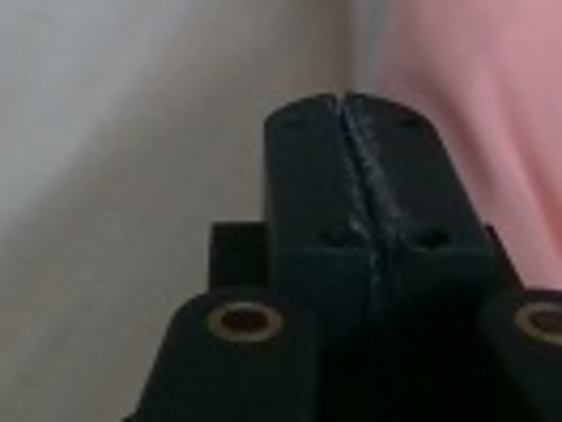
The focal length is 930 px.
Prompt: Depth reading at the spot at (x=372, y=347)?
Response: About 81 mm.

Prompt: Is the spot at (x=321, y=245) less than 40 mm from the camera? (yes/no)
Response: No.

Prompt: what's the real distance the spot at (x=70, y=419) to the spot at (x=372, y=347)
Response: Best guess: 61 mm.

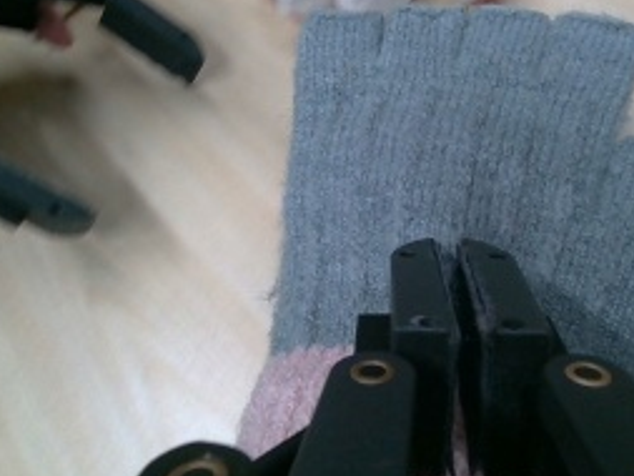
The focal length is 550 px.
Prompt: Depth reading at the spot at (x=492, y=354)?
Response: About 70 mm.

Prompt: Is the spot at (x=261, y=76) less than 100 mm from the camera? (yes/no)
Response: No.

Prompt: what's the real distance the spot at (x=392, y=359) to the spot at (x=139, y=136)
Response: Best guess: 199 mm.

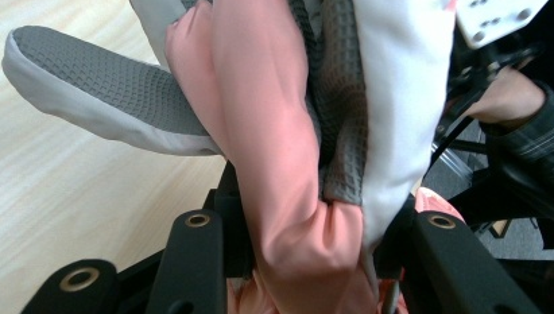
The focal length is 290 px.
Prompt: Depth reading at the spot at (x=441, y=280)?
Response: About 54 mm.

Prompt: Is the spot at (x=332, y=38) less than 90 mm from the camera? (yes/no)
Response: Yes.

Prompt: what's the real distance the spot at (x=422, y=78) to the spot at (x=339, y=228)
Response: Best guess: 37 mm.

